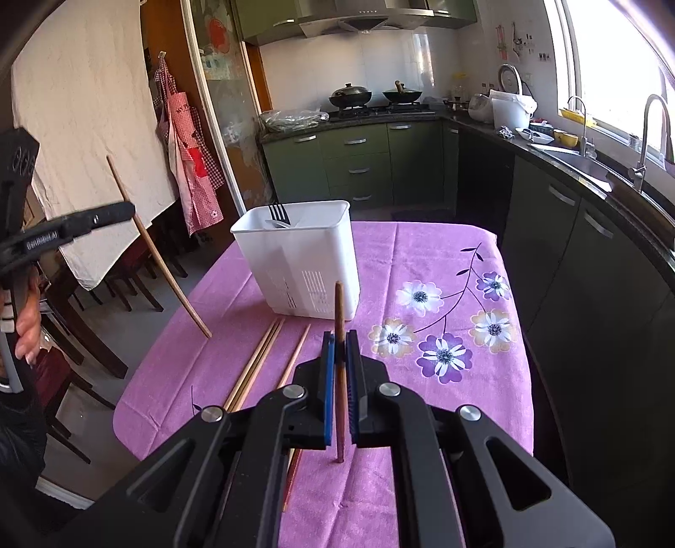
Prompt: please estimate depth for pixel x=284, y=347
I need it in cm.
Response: approx. 34.9 centimeters

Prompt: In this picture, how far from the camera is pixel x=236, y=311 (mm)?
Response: approx. 422 millimeters

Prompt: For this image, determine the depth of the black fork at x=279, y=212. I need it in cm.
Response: approx. 33.5 centimeters

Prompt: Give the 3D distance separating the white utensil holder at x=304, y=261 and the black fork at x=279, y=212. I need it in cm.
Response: approx. 8.5 centimeters

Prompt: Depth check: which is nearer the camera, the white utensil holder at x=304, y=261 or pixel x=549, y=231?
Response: the white utensil holder at x=304, y=261

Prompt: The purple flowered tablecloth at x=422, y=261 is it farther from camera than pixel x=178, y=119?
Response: no

